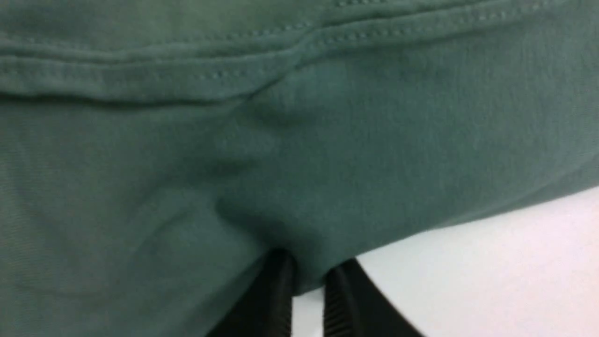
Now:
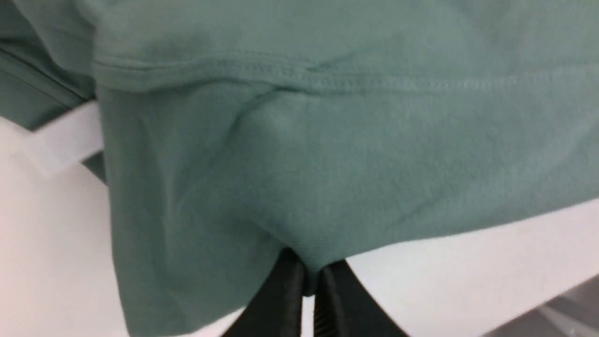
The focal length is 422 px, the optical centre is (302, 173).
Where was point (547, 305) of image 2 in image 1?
out of view
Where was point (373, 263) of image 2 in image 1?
out of view
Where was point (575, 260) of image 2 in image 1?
out of view
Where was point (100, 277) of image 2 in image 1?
out of view
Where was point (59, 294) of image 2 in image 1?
out of view
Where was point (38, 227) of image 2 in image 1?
out of view
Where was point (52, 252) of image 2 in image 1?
out of view
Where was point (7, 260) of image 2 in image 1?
out of view
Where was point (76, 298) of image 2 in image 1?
out of view
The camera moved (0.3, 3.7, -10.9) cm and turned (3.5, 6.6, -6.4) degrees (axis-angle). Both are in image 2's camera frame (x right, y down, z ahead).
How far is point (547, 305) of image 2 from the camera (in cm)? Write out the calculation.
Same point in image 1: out of view, so can't triangulate
Depth by eye ~ 28.2 cm
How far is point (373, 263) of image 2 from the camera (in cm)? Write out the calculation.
Same point in image 1: out of view, so can't triangulate
Depth by eye ~ 26.4 cm
